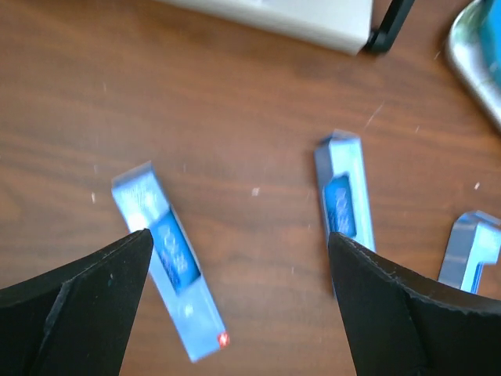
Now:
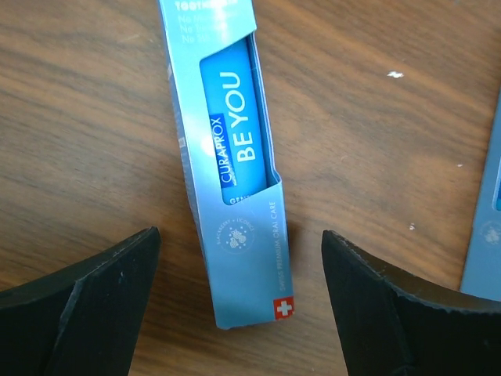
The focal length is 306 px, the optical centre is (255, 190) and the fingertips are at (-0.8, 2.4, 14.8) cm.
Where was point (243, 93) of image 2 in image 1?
[173, 236]
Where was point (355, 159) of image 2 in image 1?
[247, 243]
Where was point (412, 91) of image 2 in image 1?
[268, 197]
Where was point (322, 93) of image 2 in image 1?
[217, 215]
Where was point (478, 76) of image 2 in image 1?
[303, 177]
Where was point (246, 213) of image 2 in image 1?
[189, 296]
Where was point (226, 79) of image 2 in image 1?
[162, 233]
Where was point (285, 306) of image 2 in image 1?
[223, 338]
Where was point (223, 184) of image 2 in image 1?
[174, 285]
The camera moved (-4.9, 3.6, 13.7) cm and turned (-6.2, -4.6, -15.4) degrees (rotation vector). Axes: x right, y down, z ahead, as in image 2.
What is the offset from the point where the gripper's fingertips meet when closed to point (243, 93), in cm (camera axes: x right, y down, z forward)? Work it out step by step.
Match in image 1: (173, 236)
Lens distortion: small
Without the rotation = (173, 236) rotated by (6.2, 4.6, 15.4) degrees = (194, 183)
Disparity in y = 183 - 93 = 90 px
Pixels from centre = 183 - 190 = -7 px
Depth = (focal length * move down - pixels from centre * move ahead) / disparity = (306 * 3.6 - (-7) * 13.7) / 90 = (1101.6 - (-95.9)) / 90 = 1197.5 / 90 = 13.3 cm
Right of the camera = (x - centre x) * depth / focal length = (243 - 255) * 13.3 / 306 = -0.5 cm
Down from the camera = (y - centre y) * depth / focal length = (93 - 190) * 13.3 / 306 = -4.2 cm
Offset = (right, down, depth) - fingertips = (-0.5, -4.2, 13.3) - (-0.8, 2.4, 14.8) = (0.3, -6.6, -1.5) cm
Between the fingers? no
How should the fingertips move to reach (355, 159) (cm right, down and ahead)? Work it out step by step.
Match in image 1: (247, 243)
Lens distortion: small
Without the rotation = (247, 243) rotated by (6.2, 4.6, 15.4) degrees = (262, 209)
Disparity in x = 262 - 355 = -93 px
Pixels from centre = 262 - 255 = 7 px
Depth = (focal length * move right - pixels from centre * move ahead) / disparity = (306 * (-4.9) - 7 * 13.7) / (-93) = (-1499.4 - 95.9) / (-93) = -1595.3 / (-93) = 17.2 cm
Right of the camera = (x - centre x) * depth / focal length = (355 - 255) * 17.2 / 306 = 5.6 cm
Down from the camera = (y - centre y) * depth / focal length = (159 - 190) * 17.2 / 306 = -1.7 cm
Offset = (right, down, depth) - fingertips = (5.6, -1.7, 17.2) - (-0.8, 2.4, 14.8) = (6.4, -4.1, 2.4) cm
Between the fingers? no
